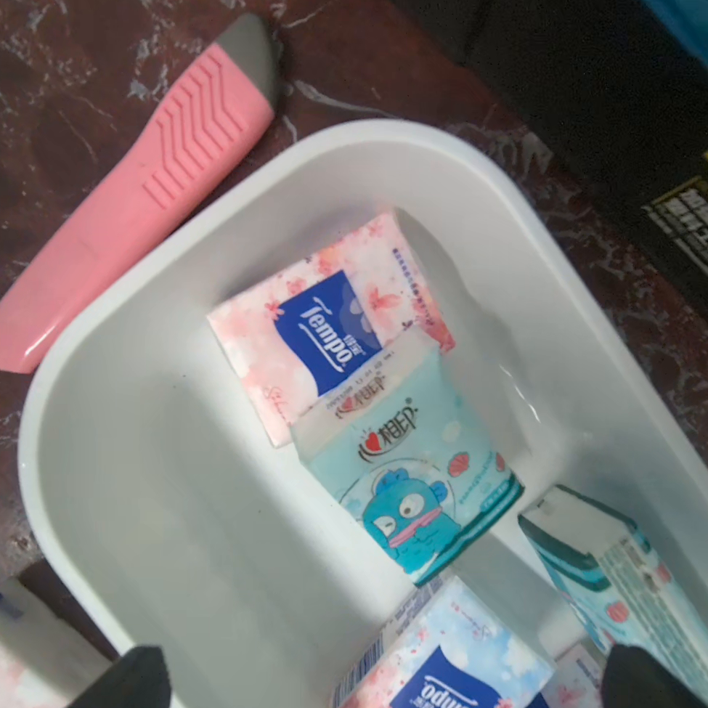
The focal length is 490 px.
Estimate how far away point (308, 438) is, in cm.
16.0
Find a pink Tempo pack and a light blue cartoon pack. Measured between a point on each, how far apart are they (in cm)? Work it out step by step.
Pink Tempo pack: pixel (301, 330), depth: about 17.1 cm
Light blue cartoon pack: pixel (393, 442), depth: about 15.3 cm
Difference in the image plane: about 4.7 cm
Depth difference = 17.1 - 15.3 = 1.8 cm
Straight-line distance = sqrt(difference in the image plane^2 + depth difference^2) = sqrt(4.7^2 + 1.8^2) = 5.0 cm
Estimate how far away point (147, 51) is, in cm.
19.4
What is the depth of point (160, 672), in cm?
9.4
